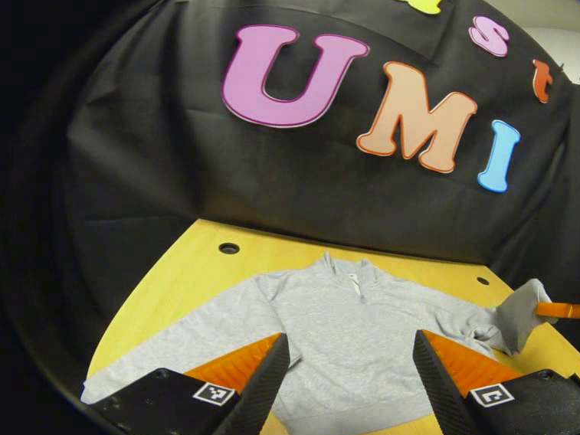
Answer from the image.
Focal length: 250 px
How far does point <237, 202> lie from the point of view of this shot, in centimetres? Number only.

64.6

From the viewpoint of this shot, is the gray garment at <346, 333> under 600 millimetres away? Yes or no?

Yes.

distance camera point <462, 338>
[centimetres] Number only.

33.2

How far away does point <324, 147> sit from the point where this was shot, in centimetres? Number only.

56.3

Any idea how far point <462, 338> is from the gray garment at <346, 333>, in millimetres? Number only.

240

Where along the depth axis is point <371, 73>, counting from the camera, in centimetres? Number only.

47.1

